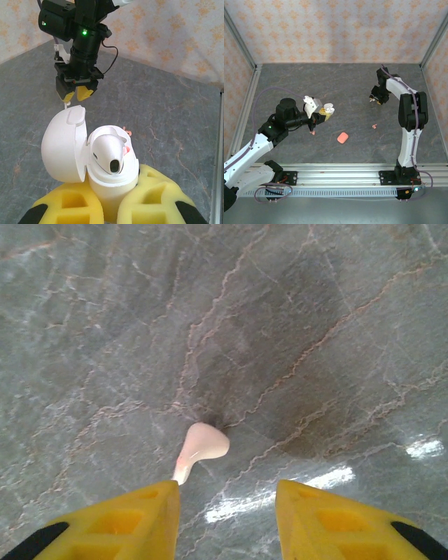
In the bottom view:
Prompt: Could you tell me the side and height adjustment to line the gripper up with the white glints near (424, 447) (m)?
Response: Right: 0.067 m and up: 0.014 m

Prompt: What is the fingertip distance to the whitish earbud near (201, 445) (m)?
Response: About 0.019 m

